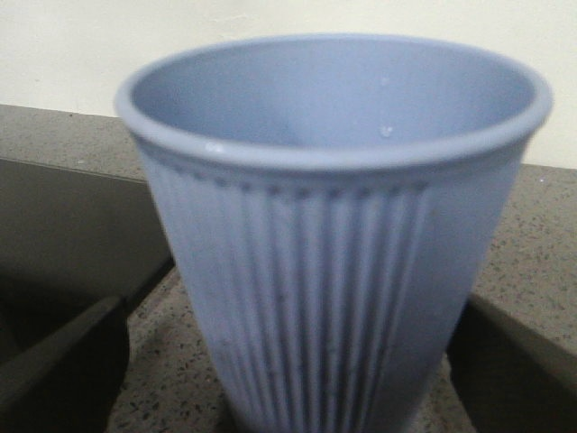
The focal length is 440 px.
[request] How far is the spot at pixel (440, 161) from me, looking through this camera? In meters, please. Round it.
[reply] about 0.07 m
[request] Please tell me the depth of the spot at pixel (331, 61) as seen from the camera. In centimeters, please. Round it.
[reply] about 12 cm
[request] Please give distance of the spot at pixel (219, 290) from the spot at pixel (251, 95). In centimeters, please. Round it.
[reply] about 5 cm
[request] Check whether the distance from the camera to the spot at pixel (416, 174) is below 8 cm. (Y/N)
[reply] Y
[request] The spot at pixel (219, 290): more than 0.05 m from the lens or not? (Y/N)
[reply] Y
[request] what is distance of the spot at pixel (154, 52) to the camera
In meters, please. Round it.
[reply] about 0.36 m
